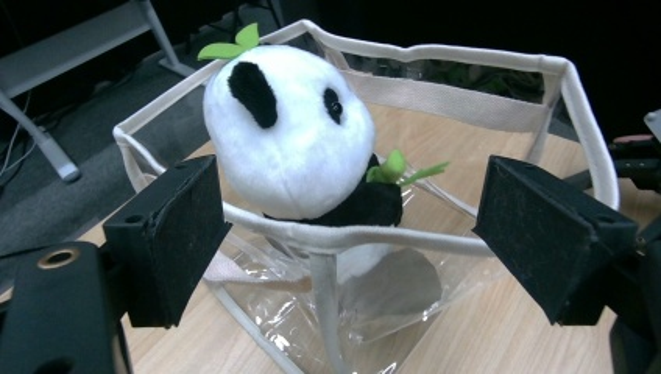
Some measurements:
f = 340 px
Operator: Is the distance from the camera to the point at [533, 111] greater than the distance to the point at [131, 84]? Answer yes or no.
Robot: no
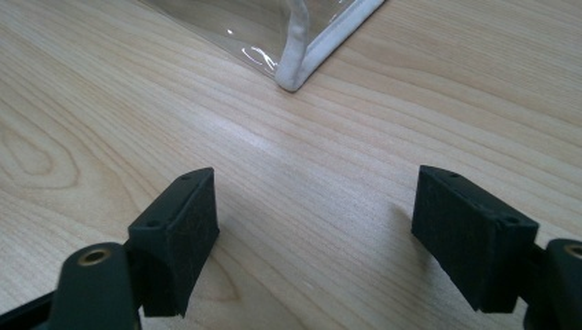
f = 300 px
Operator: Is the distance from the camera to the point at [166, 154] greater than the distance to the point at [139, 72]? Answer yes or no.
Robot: no
